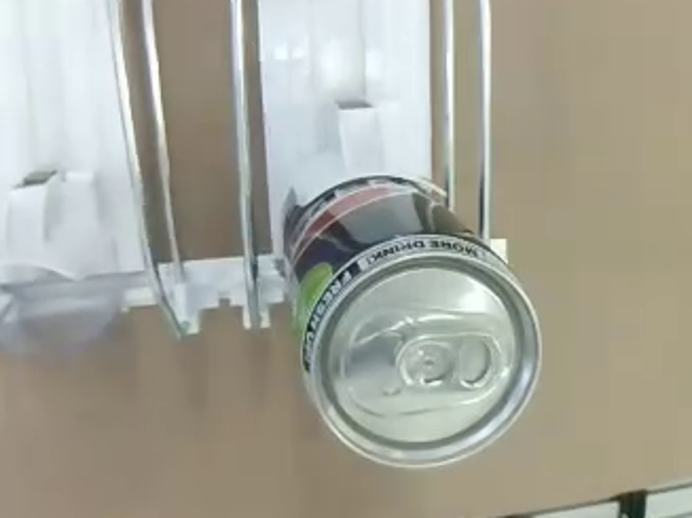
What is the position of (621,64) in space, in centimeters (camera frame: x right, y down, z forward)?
(11.6, -8.5, 30.7)

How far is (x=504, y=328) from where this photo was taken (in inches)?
6.72

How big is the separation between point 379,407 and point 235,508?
200 mm

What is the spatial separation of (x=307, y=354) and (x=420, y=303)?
27 millimetres

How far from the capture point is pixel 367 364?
0.17 meters

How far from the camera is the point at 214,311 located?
1.042 feet

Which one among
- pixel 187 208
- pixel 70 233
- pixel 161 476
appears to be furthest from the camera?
pixel 161 476

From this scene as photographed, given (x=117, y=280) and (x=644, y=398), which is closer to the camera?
(x=117, y=280)

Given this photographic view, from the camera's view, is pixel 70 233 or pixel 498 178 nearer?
pixel 70 233

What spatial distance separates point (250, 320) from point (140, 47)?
119 mm

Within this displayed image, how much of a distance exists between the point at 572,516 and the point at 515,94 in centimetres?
36.3

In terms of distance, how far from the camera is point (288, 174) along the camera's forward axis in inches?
11.84

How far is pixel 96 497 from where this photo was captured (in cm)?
33.6

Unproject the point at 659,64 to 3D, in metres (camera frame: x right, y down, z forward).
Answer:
(0.135, -0.087, 0.309)

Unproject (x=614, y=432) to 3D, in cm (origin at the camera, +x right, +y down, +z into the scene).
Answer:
(13.3, 8.5, 35.9)

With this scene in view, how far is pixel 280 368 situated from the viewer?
329mm

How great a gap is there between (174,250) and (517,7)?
17.0 cm

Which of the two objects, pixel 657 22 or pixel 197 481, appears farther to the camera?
pixel 197 481

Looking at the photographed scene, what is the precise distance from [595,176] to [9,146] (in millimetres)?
243

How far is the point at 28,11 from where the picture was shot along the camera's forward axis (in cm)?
26.9

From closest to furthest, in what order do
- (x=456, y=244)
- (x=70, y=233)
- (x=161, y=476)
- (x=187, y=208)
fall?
(x=456, y=244) → (x=70, y=233) → (x=187, y=208) → (x=161, y=476)

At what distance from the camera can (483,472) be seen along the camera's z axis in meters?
0.36

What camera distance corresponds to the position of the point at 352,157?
0.28 m
